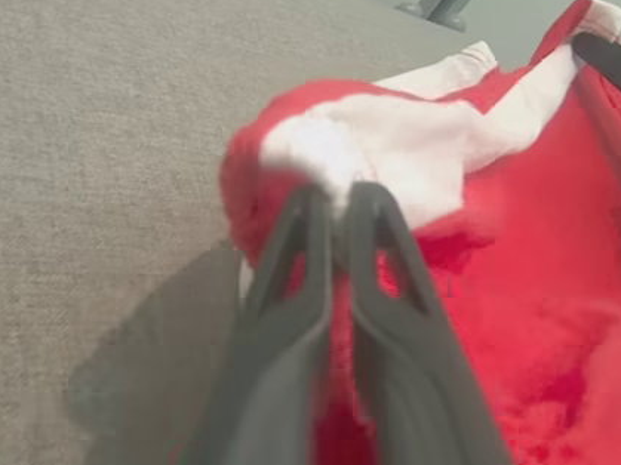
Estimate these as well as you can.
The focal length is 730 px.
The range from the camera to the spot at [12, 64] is 19.2 cm.
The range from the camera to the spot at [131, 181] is 18.8 cm.
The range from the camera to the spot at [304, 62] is 28.3 cm.
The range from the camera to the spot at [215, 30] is 26.2 cm.
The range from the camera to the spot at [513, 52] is 87.9 cm.
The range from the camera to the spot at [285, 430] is 7.1 cm.
